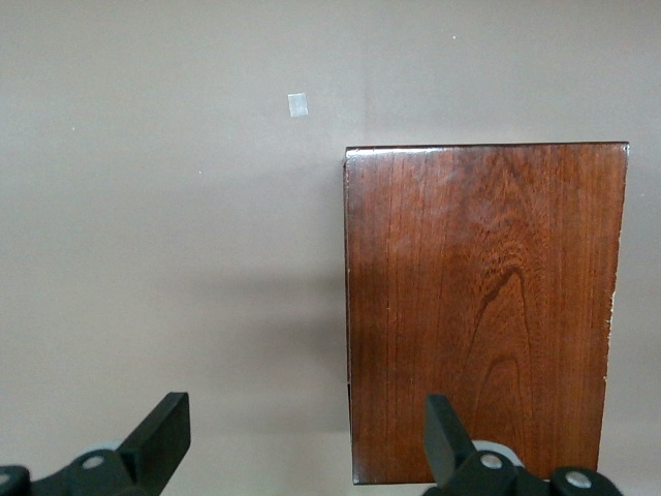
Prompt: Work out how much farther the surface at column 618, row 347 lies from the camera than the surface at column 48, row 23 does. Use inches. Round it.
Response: 3 in

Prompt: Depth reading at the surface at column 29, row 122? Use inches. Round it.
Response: 22 in

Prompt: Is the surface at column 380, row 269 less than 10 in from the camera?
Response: no

